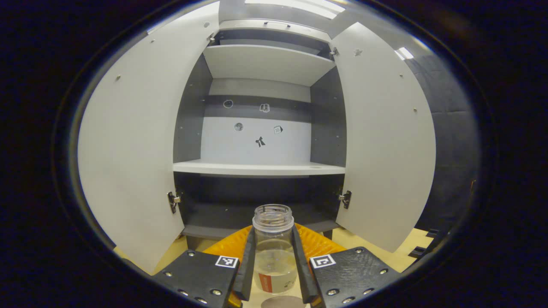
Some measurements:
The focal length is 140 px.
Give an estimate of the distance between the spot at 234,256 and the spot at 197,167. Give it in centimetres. 24.5 centimetres.
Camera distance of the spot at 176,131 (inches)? 11.2 inches.
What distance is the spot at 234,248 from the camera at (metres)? 0.090 metres.
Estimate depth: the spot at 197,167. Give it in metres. 0.271 metres.
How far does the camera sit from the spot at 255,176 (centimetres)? 55.3 centimetres.
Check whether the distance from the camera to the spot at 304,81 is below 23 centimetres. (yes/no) No.
